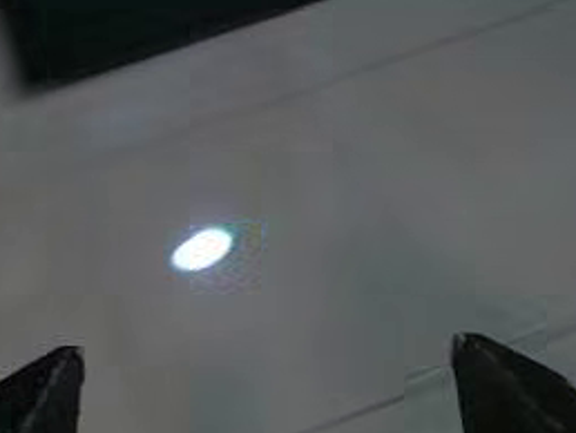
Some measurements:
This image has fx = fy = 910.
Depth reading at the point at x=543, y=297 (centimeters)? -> Approx. 95.8cm.
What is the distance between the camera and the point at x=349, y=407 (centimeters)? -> Approx. 89.1cm.
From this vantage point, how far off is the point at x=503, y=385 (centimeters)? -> Approx. 9.9cm.
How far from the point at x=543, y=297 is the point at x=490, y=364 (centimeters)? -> Approx. 88.9cm.
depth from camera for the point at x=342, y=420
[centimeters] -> Approx. 88.2cm.
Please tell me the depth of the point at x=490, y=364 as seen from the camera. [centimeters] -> Approx. 10.4cm.
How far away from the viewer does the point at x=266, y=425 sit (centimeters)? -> Approx. 88.4cm.
